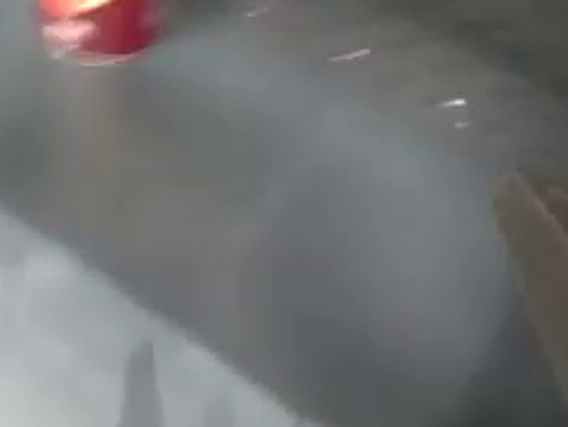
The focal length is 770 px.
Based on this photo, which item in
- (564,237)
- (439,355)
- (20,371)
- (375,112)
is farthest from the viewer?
(375,112)

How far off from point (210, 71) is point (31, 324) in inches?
6.62

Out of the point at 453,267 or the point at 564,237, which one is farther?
the point at 453,267

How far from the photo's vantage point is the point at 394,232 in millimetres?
376

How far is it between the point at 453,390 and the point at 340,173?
0.373ft

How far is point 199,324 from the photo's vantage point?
328mm

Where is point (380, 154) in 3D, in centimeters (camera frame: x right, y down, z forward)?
(4.6, -2.9, 39.8)

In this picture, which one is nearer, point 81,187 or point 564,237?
point 564,237

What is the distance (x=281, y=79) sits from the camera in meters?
0.412

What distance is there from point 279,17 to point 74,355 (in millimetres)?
203

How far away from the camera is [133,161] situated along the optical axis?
368 millimetres

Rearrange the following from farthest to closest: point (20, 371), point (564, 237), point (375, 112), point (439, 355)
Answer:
point (375, 112) > point (439, 355) > point (20, 371) > point (564, 237)

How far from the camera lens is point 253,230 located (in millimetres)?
361

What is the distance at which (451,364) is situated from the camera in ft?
1.133

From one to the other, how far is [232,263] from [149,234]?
3.9 cm

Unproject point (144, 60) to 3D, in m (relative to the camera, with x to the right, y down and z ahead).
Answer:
(-0.074, -0.081, 0.404)

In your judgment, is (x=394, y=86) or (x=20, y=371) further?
(x=394, y=86)

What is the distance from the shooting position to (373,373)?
0.334 meters

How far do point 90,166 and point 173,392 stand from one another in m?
0.119

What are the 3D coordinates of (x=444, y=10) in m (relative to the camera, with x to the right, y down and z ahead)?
(0.067, -0.088, 0.351)

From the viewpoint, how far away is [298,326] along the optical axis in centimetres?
33.8

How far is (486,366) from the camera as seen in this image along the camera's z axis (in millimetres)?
348
